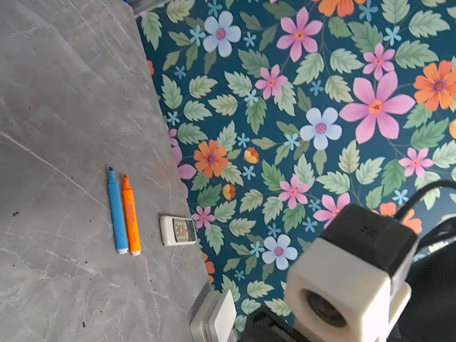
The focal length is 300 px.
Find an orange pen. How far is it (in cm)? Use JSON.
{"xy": [127, 188], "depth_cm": 48.8}
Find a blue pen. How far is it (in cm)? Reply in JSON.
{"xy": [120, 235], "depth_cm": 44.7}
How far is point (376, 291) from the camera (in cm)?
10.4
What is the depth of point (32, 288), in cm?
31.1
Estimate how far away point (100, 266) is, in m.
0.41
